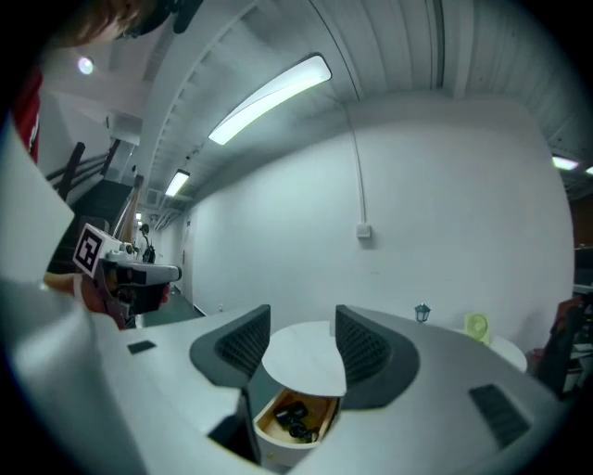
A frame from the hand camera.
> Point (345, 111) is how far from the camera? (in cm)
Around 106cm.
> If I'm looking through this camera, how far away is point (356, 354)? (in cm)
Around 7cm.
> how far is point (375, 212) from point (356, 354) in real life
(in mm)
Around 944mm.
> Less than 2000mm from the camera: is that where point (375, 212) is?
Yes.
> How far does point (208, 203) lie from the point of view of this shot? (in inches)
Around 85in.
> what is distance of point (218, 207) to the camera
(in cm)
Around 194cm.
